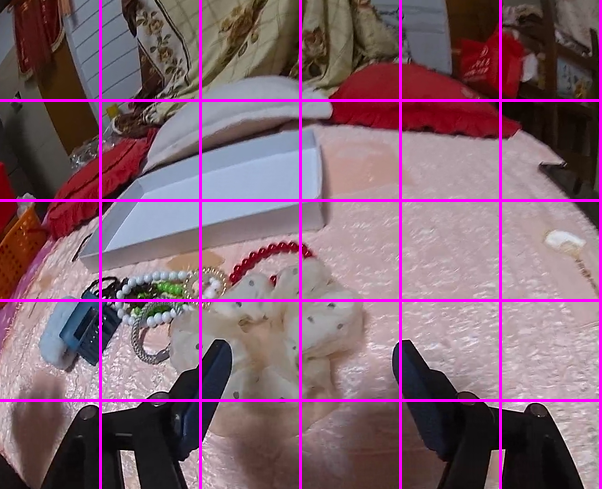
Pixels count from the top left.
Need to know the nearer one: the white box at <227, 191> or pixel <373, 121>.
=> white box at <227, 191>
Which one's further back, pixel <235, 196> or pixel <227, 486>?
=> pixel <235, 196>
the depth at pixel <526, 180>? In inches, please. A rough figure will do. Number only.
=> 10
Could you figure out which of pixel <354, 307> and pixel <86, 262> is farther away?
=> pixel <86, 262>
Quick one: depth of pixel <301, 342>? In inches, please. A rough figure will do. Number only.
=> 5
